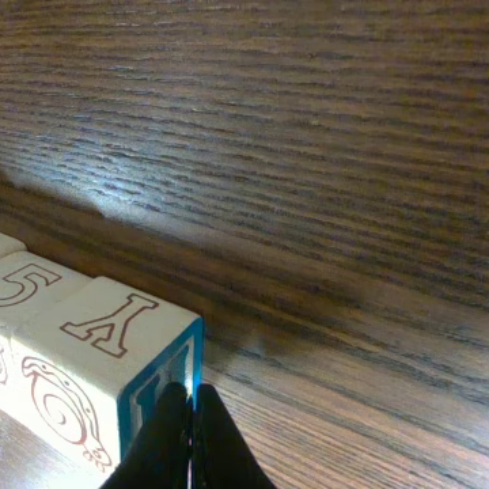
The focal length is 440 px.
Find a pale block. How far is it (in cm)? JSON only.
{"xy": [112, 345], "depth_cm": 9.2}
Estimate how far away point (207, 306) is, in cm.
10.1
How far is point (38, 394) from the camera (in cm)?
9.7
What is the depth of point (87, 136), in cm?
10.2
